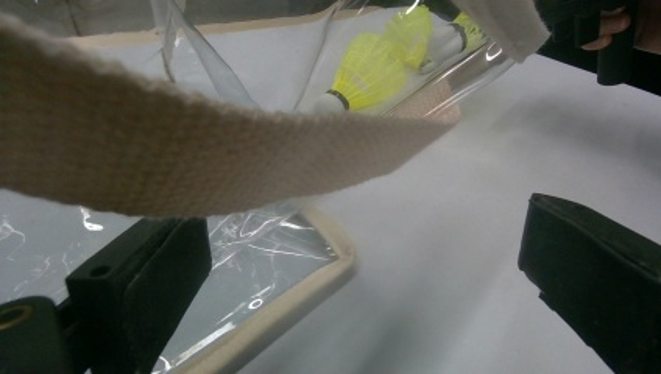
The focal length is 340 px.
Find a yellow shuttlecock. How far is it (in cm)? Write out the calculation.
Location: (370, 75)
Edges: (339, 68), (389, 97)
Span in pixels = sqrt((389 - 339)**2 + (97 - 68)**2) = 58 px
Real span ~ 5.0 cm
Depth = focal length * real span / span in pixels = 340 * 5.0 / 58 = 29.3 cm
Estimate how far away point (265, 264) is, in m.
0.17
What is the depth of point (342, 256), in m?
0.18
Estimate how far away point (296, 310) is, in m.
0.16
